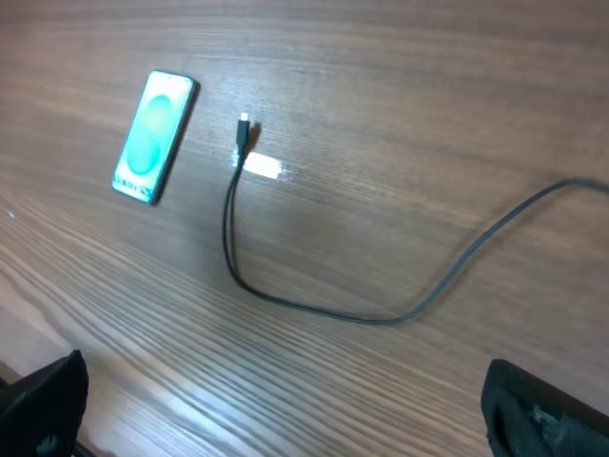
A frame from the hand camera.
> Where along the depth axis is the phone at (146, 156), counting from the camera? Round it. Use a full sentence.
The phone at (146, 156) is at a depth of 45 cm.
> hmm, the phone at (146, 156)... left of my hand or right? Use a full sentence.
Relative to my fingers, the phone at (146, 156) is on my left.
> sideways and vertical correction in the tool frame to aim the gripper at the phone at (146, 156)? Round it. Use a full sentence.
To line the gripper up with the phone at (146, 156) in its own frame, it should move 16 cm to the left and 5 cm down.
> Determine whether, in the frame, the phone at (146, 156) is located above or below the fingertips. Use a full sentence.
In the frame, the phone at (146, 156) is above the fingertips.
